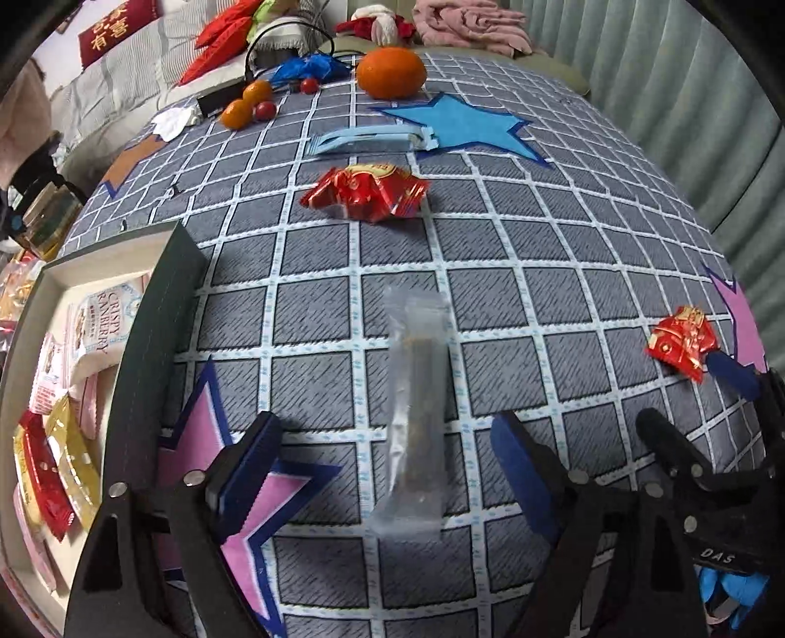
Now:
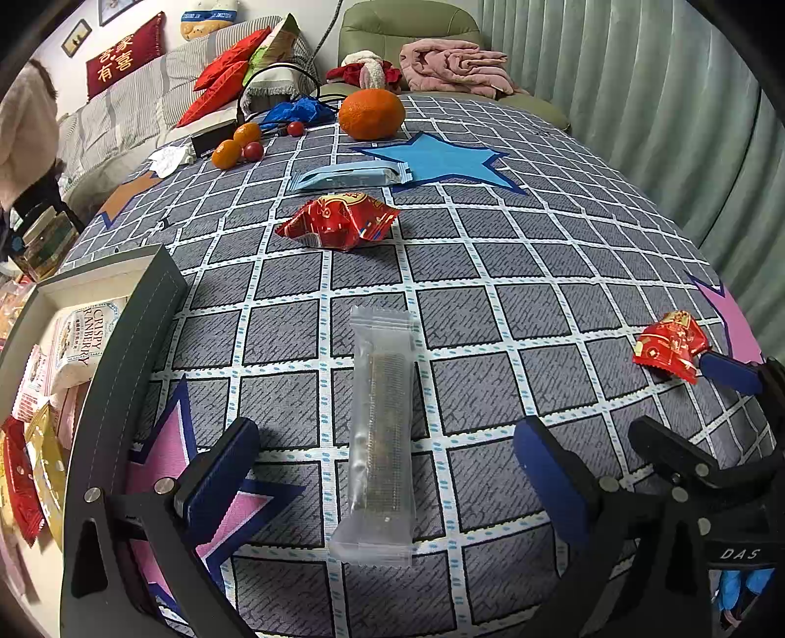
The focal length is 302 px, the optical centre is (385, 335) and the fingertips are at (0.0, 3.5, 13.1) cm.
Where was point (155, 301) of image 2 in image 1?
[175, 281]
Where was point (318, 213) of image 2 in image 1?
[344, 184]
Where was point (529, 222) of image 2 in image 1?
[555, 200]
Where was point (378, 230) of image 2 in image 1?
[408, 204]
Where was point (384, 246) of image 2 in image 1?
[412, 219]
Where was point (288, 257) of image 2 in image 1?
[313, 228]
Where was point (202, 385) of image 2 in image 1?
[231, 367]
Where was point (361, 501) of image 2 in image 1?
[398, 483]
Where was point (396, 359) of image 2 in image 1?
[430, 344]
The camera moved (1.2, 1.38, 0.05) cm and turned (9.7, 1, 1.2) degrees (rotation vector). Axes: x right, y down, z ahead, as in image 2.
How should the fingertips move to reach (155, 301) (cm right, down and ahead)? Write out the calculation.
In image 1: (175, 281)
Lens distortion: noticeable, but triangulation still works here
With the camera's turn undone = (175, 281) rotated by (-9.7, -1, -1.2) degrees = (170, 337)
Disparity in y = 337 - 301 = 36 px
Pixels from centre = 337 - 335 = 2 px
Depth = (focal length × move down - pixels from centre × move ahead) / disparity = (302 × 1.38 - 2 × 0.05) / 36 = (416.76 - 0.1) / 36 = 416.66 / 36 = 11.6 cm
Right of the camera ≈ -11.3 cm
Down from the camera ≈ -1.7 cm
From the fingertips = (right, down, depth) - fingertips = (-11.3, -1.7, 11.6) - (0.0, 3.5, 13.1) = (-11.3, -5.2, -1.5) cm
Between the fingers? no
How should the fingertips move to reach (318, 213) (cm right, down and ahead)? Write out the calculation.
In image 1: (344, 184)
Lens distortion: too large to triangulate
Depth by eye ≈ 15.5 cm
Right of the camera ≈ -3.8 cm
Down from the camera ≈ -6.7 cm
From the fingertips = (right, down, depth) - fingertips = (-3.8, -6.7, 15.5) - (0.0, 3.5, 13.1) = (-3.8, -10.2, 2.4) cm
Between the fingers? no
